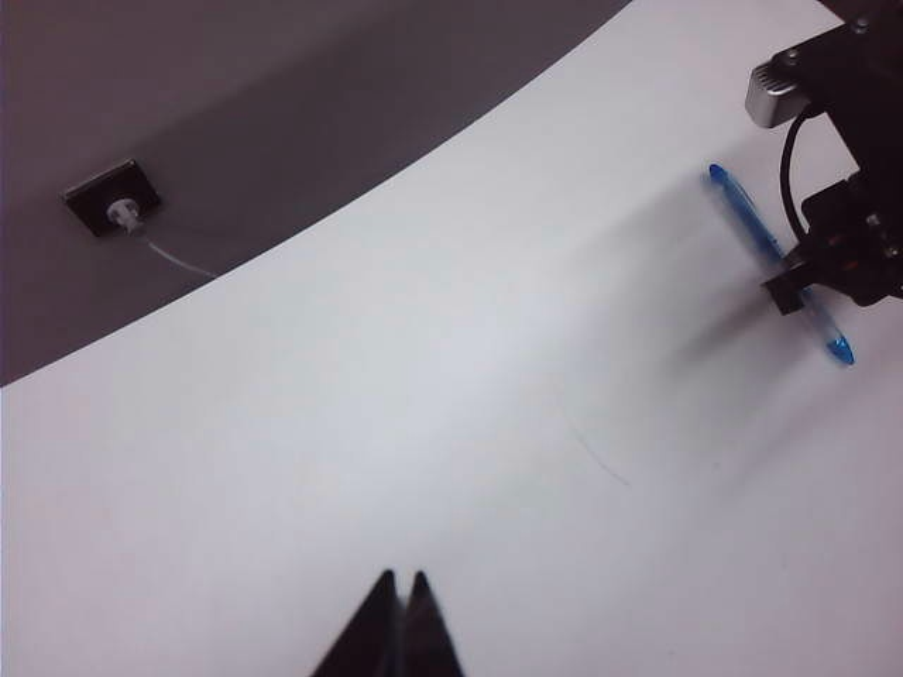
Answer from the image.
The forward offset of the pen seen at column 745, row 223 from the gripper's fingertips along the tool axis is 0.346 meters.
The off-center distance of the pen seen at column 745, row 223 from the gripper centerline is 0.192 meters right.
